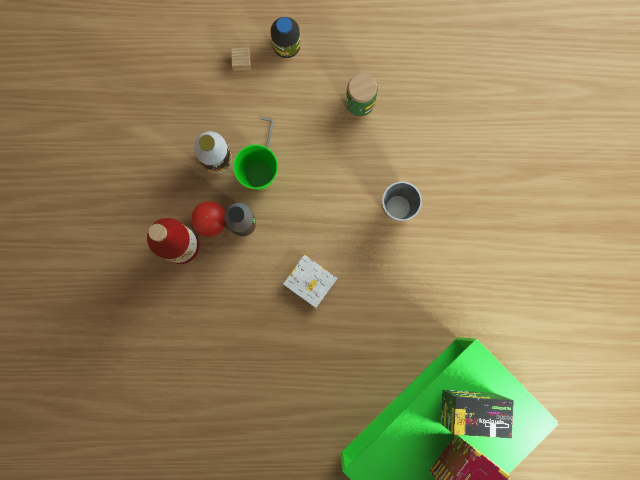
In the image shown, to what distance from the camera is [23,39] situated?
6.944 feet

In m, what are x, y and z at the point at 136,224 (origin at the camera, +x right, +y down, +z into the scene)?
(-0.380, -0.032, 2.083)

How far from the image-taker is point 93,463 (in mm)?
2041

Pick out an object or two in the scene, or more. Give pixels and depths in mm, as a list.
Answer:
- bottle (240, 219): 1914 mm
- cup (402, 201): 2081 mm

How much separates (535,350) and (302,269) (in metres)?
0.504

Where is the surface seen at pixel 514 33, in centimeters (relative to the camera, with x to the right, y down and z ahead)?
(40.9, -43.4, 211.5)

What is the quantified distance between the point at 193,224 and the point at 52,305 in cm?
33.9

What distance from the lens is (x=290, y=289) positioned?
80.46 inches

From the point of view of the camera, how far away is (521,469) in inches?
80.24

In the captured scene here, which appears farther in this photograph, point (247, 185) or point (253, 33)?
point (253, 33)

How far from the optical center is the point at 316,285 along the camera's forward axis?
204.4 cm

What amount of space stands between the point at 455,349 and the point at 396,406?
167mm

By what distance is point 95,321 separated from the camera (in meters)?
2.066

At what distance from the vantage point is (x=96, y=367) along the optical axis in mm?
2058

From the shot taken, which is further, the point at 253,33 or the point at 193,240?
the point at 253,33

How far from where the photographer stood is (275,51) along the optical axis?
210.1 cm

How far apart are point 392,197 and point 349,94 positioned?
24.2 centimetres
